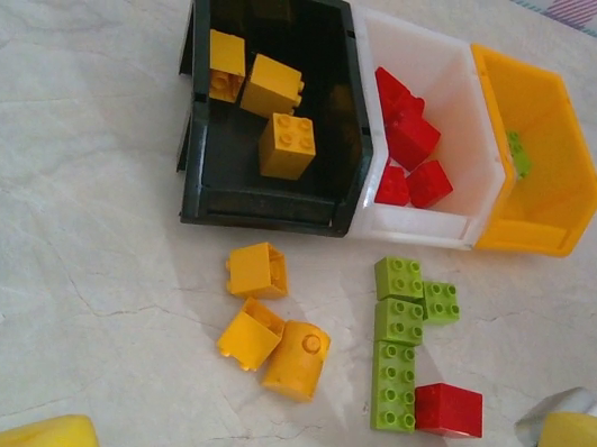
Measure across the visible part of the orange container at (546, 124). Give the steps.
Real size ≈ 18.3 cm
Edges: (537, 67), (540, 254)
Apparent size = √((540 - 537)² + (254 - 67)²) = 187 px
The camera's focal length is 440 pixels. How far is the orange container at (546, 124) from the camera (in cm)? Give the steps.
Distance = focal length · real size / apparent size = 440 · 18.3 / 187 = 43.1 cm
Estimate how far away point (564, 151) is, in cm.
42.4
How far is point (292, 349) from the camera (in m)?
0.285
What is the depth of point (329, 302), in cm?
33.8
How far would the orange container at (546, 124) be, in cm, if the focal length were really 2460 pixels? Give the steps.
Distance = focal length · real size / apparent size = 2460 · 18.3 / 187 = 240.7 cm
